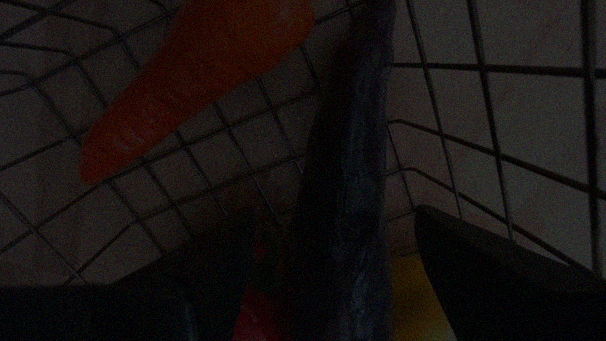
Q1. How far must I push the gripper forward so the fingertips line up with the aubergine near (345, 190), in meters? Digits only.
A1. 0.007

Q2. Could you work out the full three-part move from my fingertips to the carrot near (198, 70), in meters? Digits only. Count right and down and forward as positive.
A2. [-0.049, -0.051, 0.022]

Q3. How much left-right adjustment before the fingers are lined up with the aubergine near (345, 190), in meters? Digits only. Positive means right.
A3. 0.005

